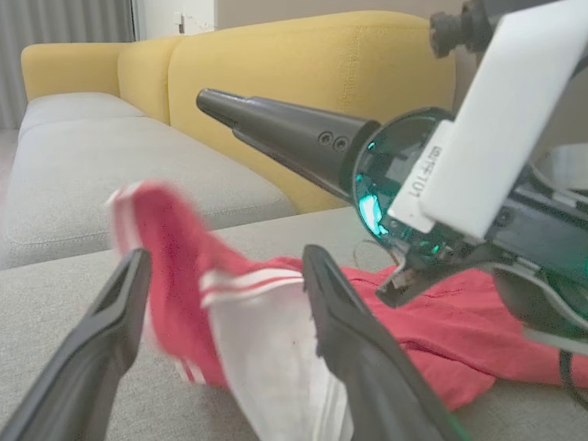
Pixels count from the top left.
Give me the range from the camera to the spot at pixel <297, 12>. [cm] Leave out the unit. 129.6
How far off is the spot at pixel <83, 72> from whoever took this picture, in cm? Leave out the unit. 237.2
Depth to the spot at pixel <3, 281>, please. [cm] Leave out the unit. 37.5
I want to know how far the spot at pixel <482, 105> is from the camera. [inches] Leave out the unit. 4.5
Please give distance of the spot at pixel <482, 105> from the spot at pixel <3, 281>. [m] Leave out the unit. 0.465
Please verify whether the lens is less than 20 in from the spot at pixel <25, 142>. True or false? false
